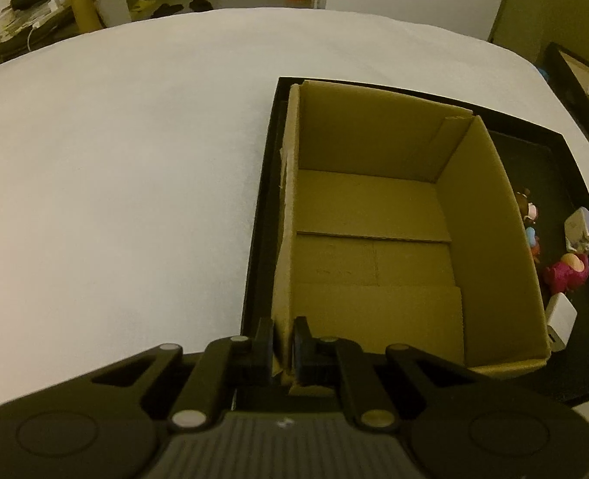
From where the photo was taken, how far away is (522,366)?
0.14 meters

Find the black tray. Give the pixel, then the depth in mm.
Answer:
(259, 218), 258 mm

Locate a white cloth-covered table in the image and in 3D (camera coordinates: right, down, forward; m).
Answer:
(92, 174), at (-0.219, -0.072, 0.297)

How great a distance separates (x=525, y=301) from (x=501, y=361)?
42 millimetres

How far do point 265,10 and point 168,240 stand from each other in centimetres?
54.7

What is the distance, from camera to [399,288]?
0.751 feet

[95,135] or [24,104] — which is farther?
[24,104]

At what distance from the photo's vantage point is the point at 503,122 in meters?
0.33

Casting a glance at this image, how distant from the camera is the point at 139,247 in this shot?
0.26 m

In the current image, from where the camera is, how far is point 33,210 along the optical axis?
0.891 ft

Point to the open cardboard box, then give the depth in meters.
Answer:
(374, 236), 0.251 meters

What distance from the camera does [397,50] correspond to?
1.512 ft

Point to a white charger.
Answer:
(560, 320)

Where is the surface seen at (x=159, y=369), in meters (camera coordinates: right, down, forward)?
(-0.036, 0.035, 0.077)

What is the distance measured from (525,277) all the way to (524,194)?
167mm

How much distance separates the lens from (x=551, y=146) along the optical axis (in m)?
0.34

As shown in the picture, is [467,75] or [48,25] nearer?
[467,75]

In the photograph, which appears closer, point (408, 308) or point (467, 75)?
point (408, 308)

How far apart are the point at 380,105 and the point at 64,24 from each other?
1.41 metres

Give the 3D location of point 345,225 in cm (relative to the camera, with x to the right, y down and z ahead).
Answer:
(4.1, -1.1, 25.5)

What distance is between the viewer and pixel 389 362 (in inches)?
3.51
